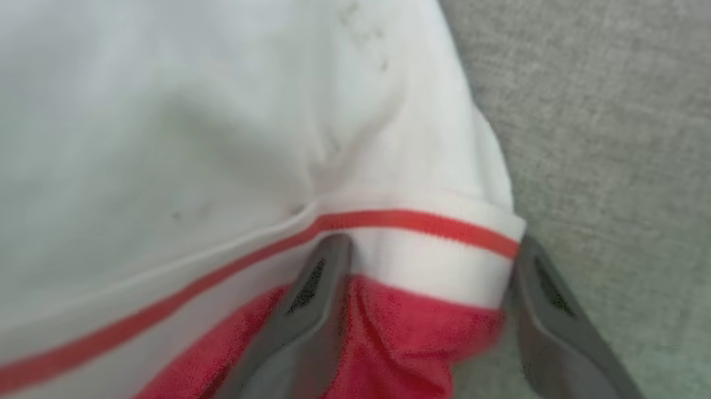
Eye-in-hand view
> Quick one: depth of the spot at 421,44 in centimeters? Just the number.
9
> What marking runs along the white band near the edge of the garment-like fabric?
A narrow red stripe runs along the white band.
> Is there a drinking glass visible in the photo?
No, there is no drinking glass visible in the photo.
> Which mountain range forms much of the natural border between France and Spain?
The Pyrenees
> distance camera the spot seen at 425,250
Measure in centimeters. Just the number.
9
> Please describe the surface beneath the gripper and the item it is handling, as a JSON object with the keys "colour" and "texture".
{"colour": "grey", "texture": "woven, fabric-like"}
